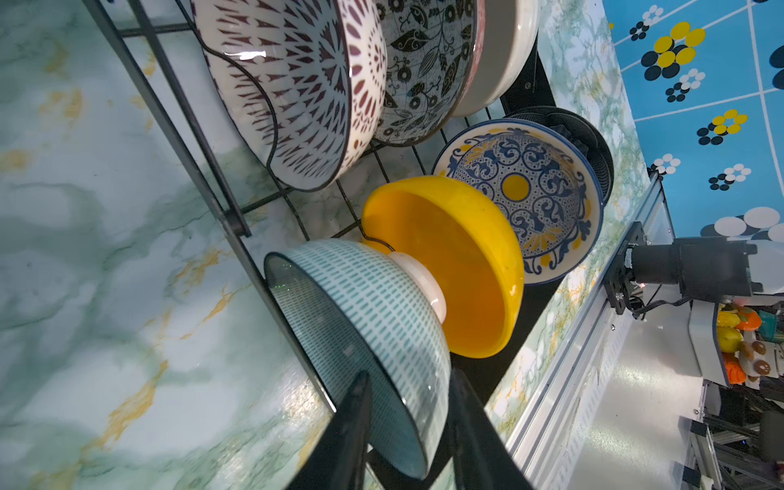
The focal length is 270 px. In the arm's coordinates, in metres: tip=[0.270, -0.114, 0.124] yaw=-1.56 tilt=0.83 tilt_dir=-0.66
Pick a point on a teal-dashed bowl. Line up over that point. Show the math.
Teal-dashed bowl: pixel (361, 304)
Going straight down, the gripper lands at: (405, 386)
Gap right in the picture ≈ -0.013 m
Gap up in the picture ≈ 0.026 m
Picture right, in the arm's axes = (cos(yaw), sin(yaw)) = (cos(-1.56), sin(-1.56)) = (0.011, -1.000)
Picture up, in the arm's axes = (-sin(yaw), cos(yaw)) = (1.000, 0.011)
Move = gap right × picture right + gap up × picture up = -0.013 × (0.011, -1.000) + 0.026 × (1.000, 0.011) = (0.026, 0.013) m
New position = tip + move = (0.270, -0.114) + (0.026, 0.013) = (0.296, -0.101) m
Distance to move = √(0.026² + 0.013²) = 0.029 m
Already lined up (within 0.02 m)? 0.029 ≥ 0.02, so no
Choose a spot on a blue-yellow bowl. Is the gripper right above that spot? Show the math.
Blue-yellow bowl: pixel (547, 199)
Going straight down, the gripper lands at: (405, 386)
Gap right in the picture ≈ 0.161 m
Gap up in the picture ≈ 0.092 m
Picture right, in the arm's axes = (cos(yaw), sin(yaw)) = (cos(-1.56), sin(-1.56)) = (0.011, -1.000)
Picture up, in the arm's axes = (-sin(yaw), cos(yaw)) = (1.000, 0.011)
Move = gap right × picture right + gap up × picture up = 0.161 × (0.011, -1.000) + 0.092 × (1.000, 0.011) = (0.094, -0.160) m
New position = tip + move = (0.270, -0.114) + (0.094, -0.160) = (0.364, -0.274) m
Distance to move = √(0.094² + (-0.160)²) = 0.186 m
Lined up (within 0.02 m)? 0.186 ≥ 0.02, so no
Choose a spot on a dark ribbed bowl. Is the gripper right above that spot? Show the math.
Dark ribbed bowl: pixel (594, 140)
Going straight down, the gripper lands at: (405, 386)
Gap right in the picture ≈ 0.174 m
Gap up in the picture ≈ 0.130 m
Picture right, in the arm's axes = (cos(yaw), sin(yaw)) = (cos(-1.56), sin(-1.56)) = (0.011, -1.000)
Picture up, in the arm's axes = (-sin(yaw), cos(yaw)) = (1.000, 0.011)
Move = gap right × picture right + gap up × picture up = 0.174 × (0.011, -1.000) + 0.130 × (1.000, 0.011) = (0.132, -0.173) m
New position = tip + move = (0.270, -0.114) + (0.132, -0.173) = (0.402, -0.287) m
Distance to move = √(0.132² + (-0.173)²) = 0.218 m
Lined up (within 0.02 m)? 0.218 ≥ 0.02, so no
